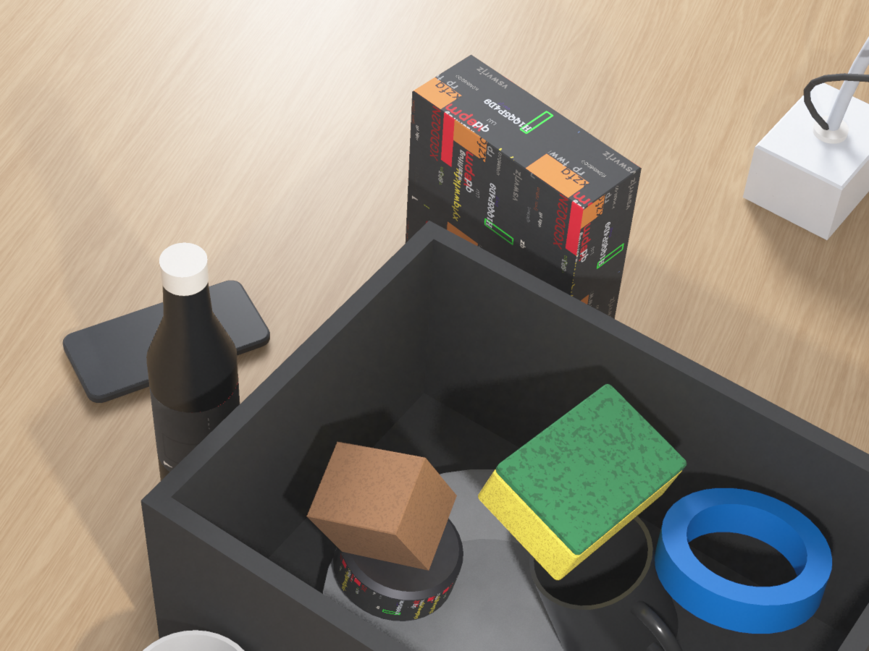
**Tell me the distance from the viewpoint to the box located at <520, 182>. I need it in feet.**
4

**Is pixel <563, 349> farther from the camera than pixel <28, 216>, or is it the other way around?**
pixel <28, 216>

**Say the depth of the sponge located at <581, 480>. I need it in feet.**
4

**What distance is there between pixel <28, 216> and the sponge located at <581, 480> in feet?**
2

**Does pixel <485, 360> lie farther from the camera than pixel <3, 152>? Reply YES or NO.**
NO

